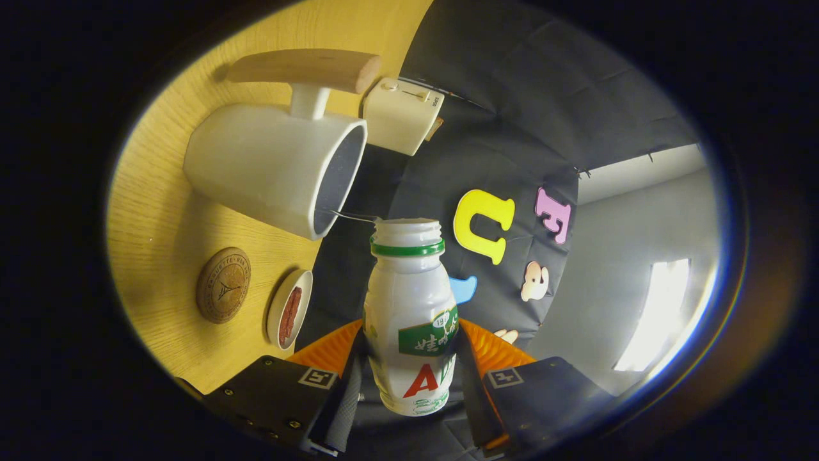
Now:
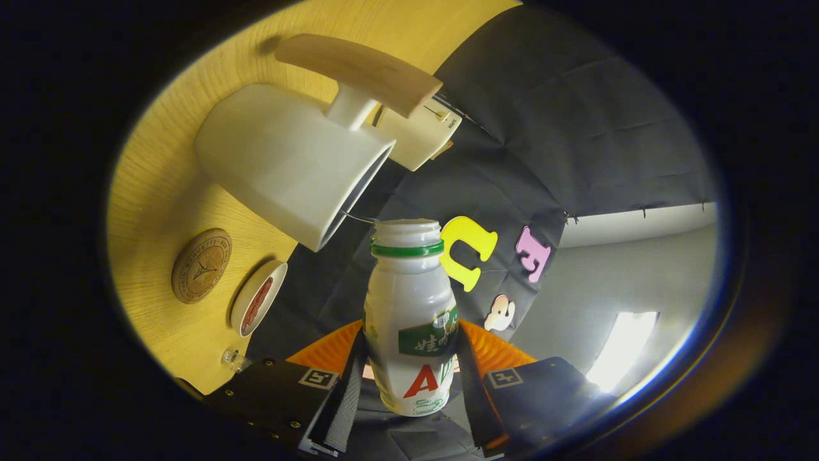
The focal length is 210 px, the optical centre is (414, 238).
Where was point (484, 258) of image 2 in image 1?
[505, 228]
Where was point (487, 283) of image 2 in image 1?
[515, 252]
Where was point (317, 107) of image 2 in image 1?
[281, 110]
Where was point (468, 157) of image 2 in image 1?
[466, 132]
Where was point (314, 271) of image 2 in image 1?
[343, 274]
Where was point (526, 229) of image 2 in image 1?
[541, 191]
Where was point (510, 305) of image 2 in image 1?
[543, 270]
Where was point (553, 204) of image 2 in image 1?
[561, 162]
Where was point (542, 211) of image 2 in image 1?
[553, 170]
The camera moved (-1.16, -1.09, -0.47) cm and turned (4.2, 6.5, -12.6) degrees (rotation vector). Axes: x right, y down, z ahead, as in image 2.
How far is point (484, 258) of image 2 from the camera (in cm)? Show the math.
Match in image 1: (505, 228)
Lens distortion: small
Without the rotation = (505, 228) rotated by (-4.2, -6.5, 12.6) degrees = (477, 260)
Parallax in x = 477 - 484 = -7 px, too small to triangulate
Depth by eye ≈ 103.6 cm
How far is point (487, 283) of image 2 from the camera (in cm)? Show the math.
Match in image 1: (515, 252)
Lens distortion: too large to triangulate
Depth by eye ≈ 103.7 cm
